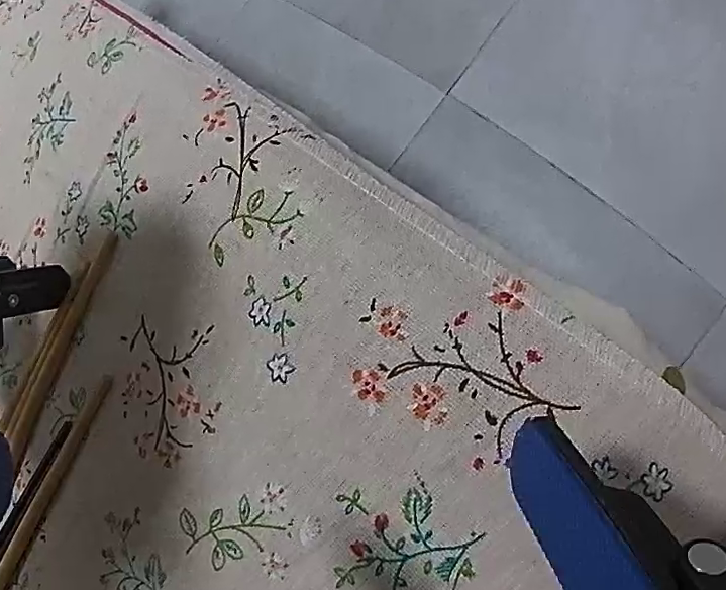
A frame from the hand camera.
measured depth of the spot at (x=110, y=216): 23.5 cm
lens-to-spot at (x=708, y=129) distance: 42.4 cm
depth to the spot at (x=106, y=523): 21.0 cm
